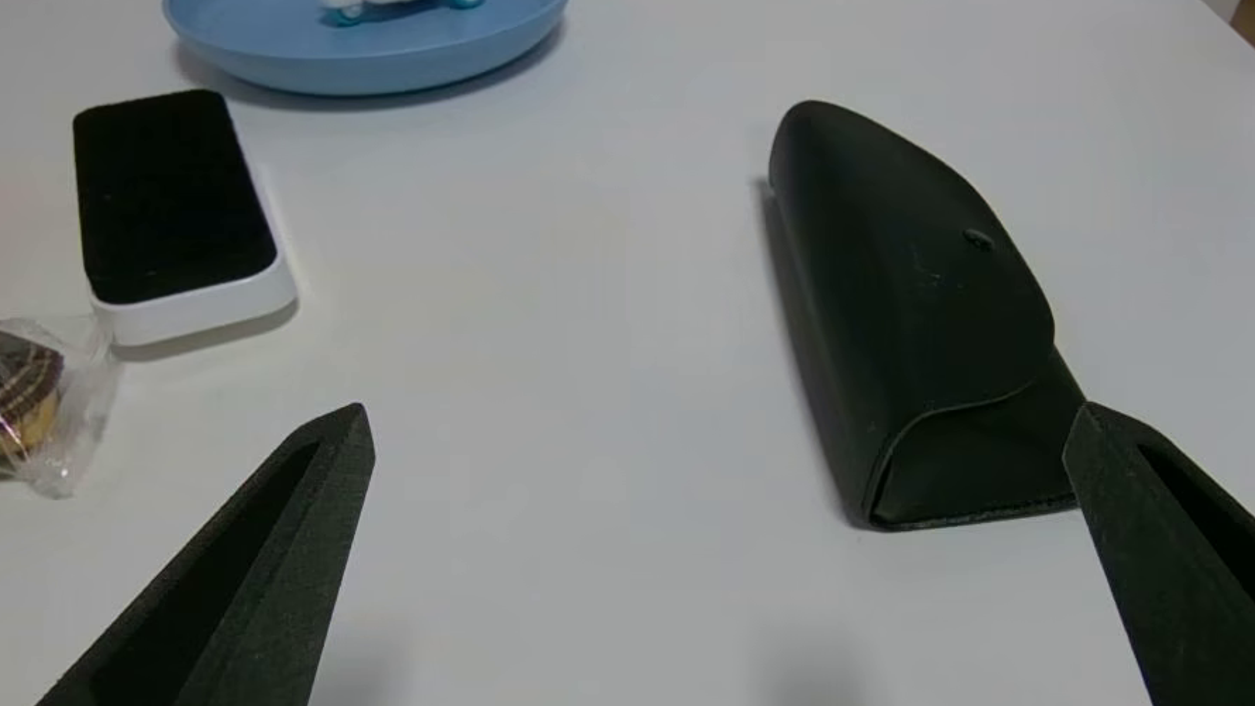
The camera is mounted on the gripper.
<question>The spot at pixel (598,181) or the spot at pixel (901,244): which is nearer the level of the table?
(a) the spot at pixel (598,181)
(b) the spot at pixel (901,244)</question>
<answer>a</answer>
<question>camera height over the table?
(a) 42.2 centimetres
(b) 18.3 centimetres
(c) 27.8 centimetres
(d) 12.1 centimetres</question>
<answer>b</answer>
